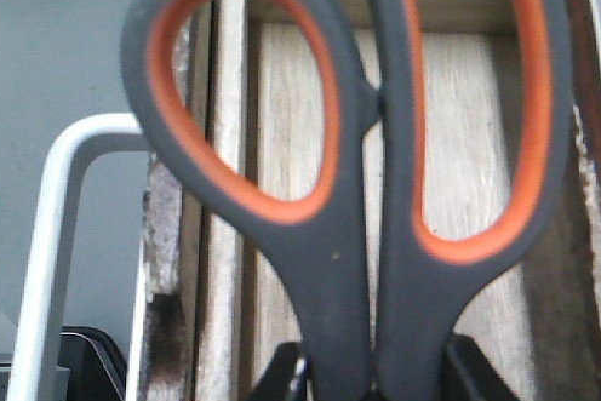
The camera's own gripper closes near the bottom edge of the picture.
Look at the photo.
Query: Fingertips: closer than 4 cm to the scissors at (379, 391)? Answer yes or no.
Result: yes
